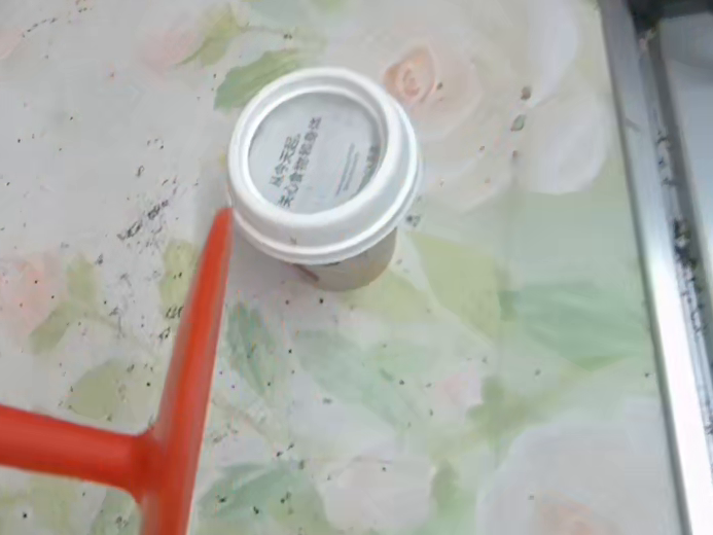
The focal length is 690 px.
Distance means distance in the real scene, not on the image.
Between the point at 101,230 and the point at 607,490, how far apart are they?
241 millimetres

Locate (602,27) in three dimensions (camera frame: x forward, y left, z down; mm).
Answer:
(354, -102, -102)

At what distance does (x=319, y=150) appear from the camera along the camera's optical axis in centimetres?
27.1

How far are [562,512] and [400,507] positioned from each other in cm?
5.4

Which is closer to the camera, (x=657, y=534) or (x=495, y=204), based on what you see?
(x=657, y=534)

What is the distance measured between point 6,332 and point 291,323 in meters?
0.15

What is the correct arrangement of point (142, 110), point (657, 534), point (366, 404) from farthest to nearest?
point (142, 110), point (366, 404), point (657, 534)

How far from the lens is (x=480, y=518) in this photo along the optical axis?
11.21 inches

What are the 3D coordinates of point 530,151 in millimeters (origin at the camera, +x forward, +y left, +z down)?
(336, -68, -48)

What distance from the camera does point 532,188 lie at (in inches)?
12.96

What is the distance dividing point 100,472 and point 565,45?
1.021 feet

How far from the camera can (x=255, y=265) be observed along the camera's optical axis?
0.33 meters

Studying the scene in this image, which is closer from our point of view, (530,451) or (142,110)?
(530,451)

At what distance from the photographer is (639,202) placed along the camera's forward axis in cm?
32.4

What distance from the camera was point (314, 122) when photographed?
0.900 ft

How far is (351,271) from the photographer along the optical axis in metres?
0.30

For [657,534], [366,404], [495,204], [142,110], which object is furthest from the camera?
[142,110]

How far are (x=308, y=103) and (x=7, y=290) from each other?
0.638ft

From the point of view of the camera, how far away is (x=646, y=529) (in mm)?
281

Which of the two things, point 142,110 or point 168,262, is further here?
point 142,110

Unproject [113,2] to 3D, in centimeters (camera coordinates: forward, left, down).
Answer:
(40.7, 15.1, -15.7)

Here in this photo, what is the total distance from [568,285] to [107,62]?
0.27m

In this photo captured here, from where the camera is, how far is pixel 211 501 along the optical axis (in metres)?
0.29
